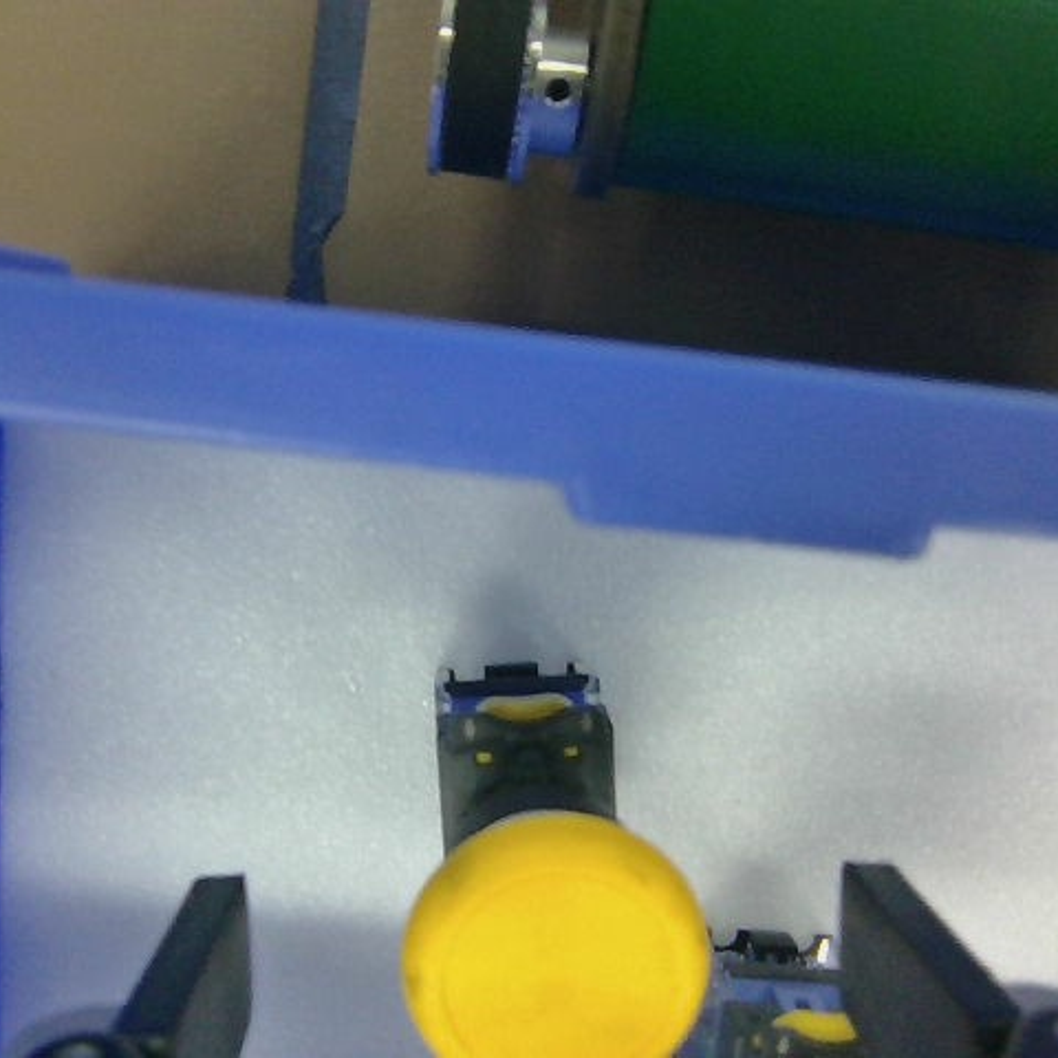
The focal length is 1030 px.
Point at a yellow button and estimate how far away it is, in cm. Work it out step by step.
Pixel: (558, 935)
Edges: (406, 934), (706, 934)
Size in the image = 706 - 406 = 300 px
Actual size ≈ 3.7 cm
Distance = focal length · actual size / size in the image = 1030 · 3.7 / 300 = 12.7 cm
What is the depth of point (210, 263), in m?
0.213
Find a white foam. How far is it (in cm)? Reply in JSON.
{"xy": [230, 622], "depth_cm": 20.1}
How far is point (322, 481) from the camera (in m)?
0.198
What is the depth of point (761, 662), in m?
0.203
